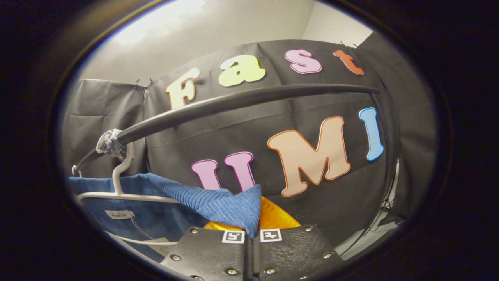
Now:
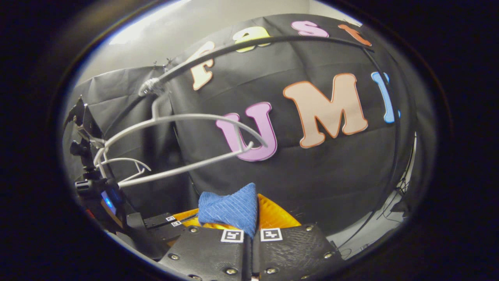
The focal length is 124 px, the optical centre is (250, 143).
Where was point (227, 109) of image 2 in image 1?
[205, 153]
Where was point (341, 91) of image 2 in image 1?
[327, 138]
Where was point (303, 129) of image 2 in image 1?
[285, 180]
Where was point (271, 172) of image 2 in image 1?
hidden
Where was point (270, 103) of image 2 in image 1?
[252, 153]
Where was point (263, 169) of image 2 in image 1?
hidden
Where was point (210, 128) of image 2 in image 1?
[185, 170]
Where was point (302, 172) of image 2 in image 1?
hidden
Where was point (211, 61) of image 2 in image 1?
[193, 92]
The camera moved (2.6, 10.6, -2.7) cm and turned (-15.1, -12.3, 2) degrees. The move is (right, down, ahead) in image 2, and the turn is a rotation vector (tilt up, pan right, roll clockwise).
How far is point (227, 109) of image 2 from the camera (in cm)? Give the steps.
Match in image 1: (205, 153)
Lens distortion: too large to triangulate
Depth ≈ 59.3 cm
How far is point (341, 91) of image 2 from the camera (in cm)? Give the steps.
Match in image 1: (327, 138)
Lens distortion: too large to triangulate
Depth ≈ 37.7 cm
